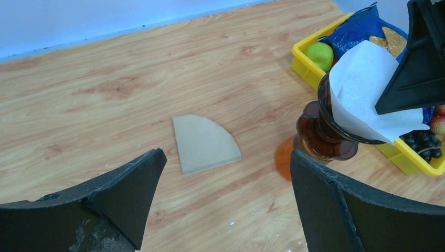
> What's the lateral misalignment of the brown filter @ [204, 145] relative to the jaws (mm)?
41 mm left
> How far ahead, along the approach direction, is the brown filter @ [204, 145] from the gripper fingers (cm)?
16.4 cm
